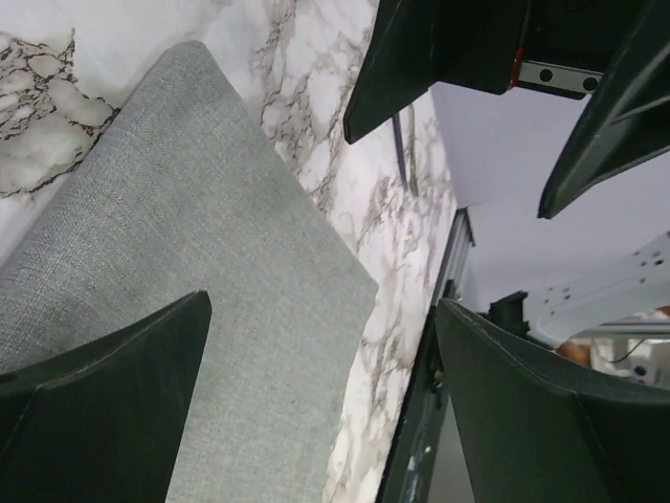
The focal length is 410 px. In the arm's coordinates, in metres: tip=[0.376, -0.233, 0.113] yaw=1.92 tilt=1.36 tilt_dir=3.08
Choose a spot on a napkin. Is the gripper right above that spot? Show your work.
Napkin: pixel (209, 263)
Where the gripper would land: (150, 319)
Error right in the picture ≈ 0.034 m
Error up in the picture ≈ 0.033 m
Picture right, in the arm's axes = (cos(yaw), sin(yaw)) = (cos(1.92), sin(1.92)) = (-0.342, 0.940)
Picture up, in the arm's axes = (-sin(yaw), cos(yaw)) = (-0.940, -0.342)
Move = error right · picture right + error up · picture up = 0.034 · (-0.342, 0.940) + 0.033 · (-0.940, -0.342) = (-0.043, 0.021) m
New position = tip + move = (0.376, -0.233) + (-0.043, 0.021) = (0.333, -0.212) m
Distance to move = √((-0.043)² + 0.021²) = 0.048 m
Lined up (within 0.02 m)? 0.048 ≥ 0.02, so no
